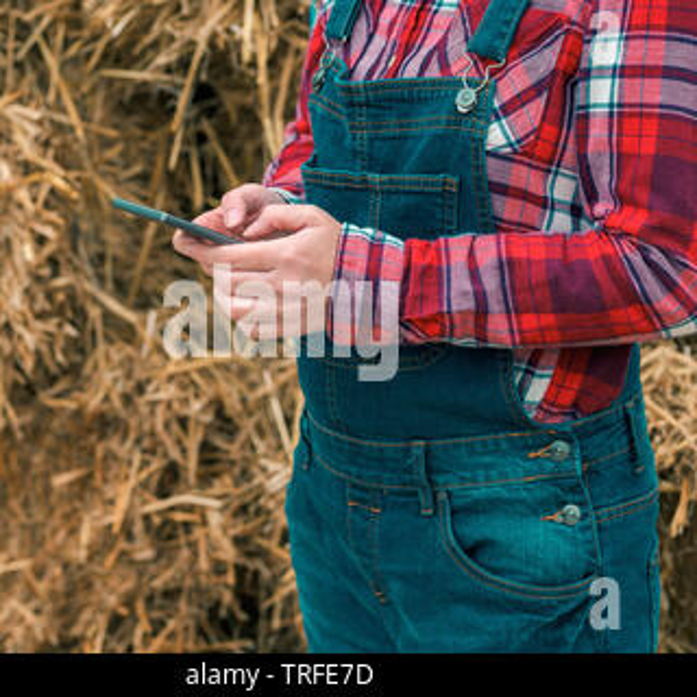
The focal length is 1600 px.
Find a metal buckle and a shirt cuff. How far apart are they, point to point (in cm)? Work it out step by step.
Metal buckle: pixel (469, 90), depth ≈ 147.4 cm
Shirt cuff: pixel (367, 288), depth ≈ 145.1 cm
Difference across the image ≈ 20.6 cm
Depth difference = 147.4 - 145.1 = 2.3 cm
Total distance = √(difference across the image² + depth difference²) = √(20.6² + 2.3²) = 20.7 cm
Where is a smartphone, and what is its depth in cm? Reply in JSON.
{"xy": [173, 221], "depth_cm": 145.6}
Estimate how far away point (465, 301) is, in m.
1.448
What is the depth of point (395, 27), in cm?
159.0
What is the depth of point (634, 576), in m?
1.591
